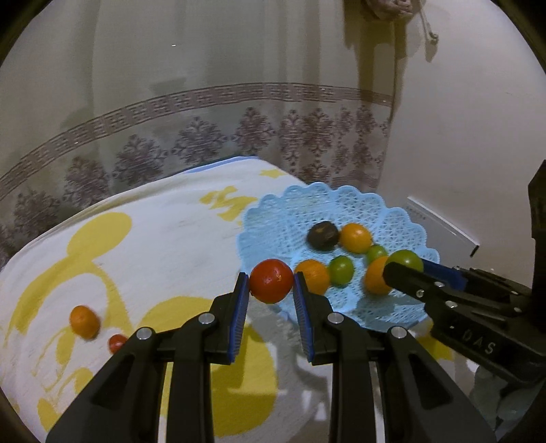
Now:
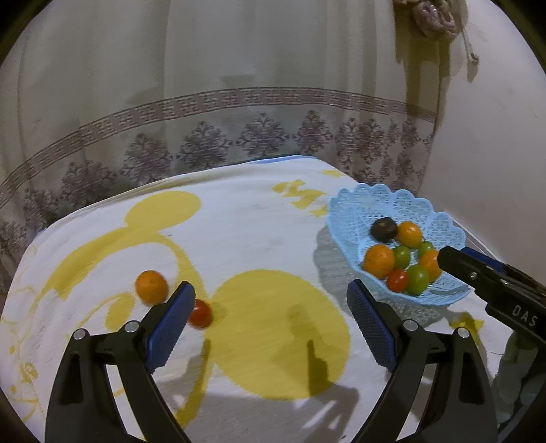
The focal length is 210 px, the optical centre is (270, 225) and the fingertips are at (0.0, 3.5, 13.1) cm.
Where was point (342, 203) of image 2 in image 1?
[267, 212]
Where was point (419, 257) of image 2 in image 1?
[368, 265]
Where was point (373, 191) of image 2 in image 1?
[308, 191]
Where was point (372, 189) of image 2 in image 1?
[307, 190]
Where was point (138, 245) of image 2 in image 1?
[76, 276]
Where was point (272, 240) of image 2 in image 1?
[196, 260]
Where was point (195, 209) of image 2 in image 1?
[126, 231]
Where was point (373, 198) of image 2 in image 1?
[309, 199]
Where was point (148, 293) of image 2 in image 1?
[81, 329]
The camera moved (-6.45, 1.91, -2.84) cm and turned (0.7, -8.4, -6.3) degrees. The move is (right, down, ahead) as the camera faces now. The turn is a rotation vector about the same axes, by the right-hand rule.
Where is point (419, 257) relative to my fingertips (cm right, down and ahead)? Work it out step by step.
Match in image 1: (368, 265)
Lens distortion: too large to triangulate
Depth ≈ 23.3 cm
Right of the camera ≈ 20.4 cm
Down from the camera ≈ 4.5 cm
From the fingertips = (right, down, depth) − fingertips = (20.4, 4.5, 23.3) − (0.0, 3.5, 13.1) = (20.4, 1.0, 10.2) cm
Is that point where the fingertips would close? no
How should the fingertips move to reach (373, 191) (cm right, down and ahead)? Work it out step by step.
Match in image 1: (308, 191)
Lens distortion: too large to triangulate
Depth ≈ 29.9 cm
Right of the camera ≈ 16.1 cm
Down from the camera ≈ -5.4 cm
From the fingertips = (right, down, depth) − fingertips = (16.1, -5.4, 29.9) − (0.0, 3.5, 13.1) = (16.1, -8.9, 16.8) cm
Is that point where the fingertips would close? no
